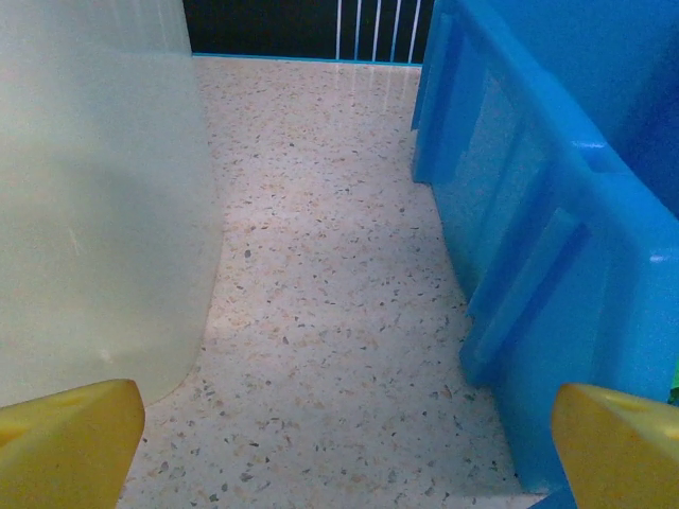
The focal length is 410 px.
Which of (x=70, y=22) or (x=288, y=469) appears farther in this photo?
(x=288, y=469)

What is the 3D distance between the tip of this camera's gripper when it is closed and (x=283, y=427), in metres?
0.080

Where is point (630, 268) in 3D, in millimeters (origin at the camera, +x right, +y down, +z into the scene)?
(58, 3, 82)

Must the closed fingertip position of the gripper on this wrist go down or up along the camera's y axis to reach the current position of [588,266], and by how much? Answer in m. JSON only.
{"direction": "up", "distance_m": 0.031}

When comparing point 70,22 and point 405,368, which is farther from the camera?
point 405,368

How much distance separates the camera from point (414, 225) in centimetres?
24.2

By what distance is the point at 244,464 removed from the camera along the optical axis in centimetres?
15.1

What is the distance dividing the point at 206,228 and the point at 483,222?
0.121 meters

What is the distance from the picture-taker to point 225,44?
413 millimetres

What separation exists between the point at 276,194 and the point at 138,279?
0.139 metres

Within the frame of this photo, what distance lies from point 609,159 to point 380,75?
0.310m

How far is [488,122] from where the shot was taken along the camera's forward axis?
161mm

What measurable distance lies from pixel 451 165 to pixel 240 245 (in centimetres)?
12.1

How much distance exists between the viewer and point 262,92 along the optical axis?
1.124ft

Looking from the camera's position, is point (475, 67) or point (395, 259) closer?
point (475, 67)

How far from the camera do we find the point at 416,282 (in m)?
0.213

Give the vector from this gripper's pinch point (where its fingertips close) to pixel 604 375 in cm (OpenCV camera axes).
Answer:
(5.7, -0.7, -0.3)

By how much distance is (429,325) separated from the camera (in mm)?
196

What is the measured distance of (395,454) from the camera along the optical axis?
156 millimetres

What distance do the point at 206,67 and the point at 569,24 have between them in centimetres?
28.9

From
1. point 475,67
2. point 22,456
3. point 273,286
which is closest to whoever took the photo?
point 22,456

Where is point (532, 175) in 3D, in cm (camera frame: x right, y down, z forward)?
(5.4, -2.2, 11.5)

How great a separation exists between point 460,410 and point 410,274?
0.240 feet

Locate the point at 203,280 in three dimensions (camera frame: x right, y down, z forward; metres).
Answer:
(-0.061, 0.012, 0.184)

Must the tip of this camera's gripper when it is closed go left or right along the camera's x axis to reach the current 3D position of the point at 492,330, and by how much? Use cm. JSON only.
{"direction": "right", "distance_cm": 5.1}

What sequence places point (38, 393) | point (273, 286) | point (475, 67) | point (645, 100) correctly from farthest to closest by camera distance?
point (645, 100)
point (273, 286)
point (475, 67)
point (38, 393)

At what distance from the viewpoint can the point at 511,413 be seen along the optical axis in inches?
6.06
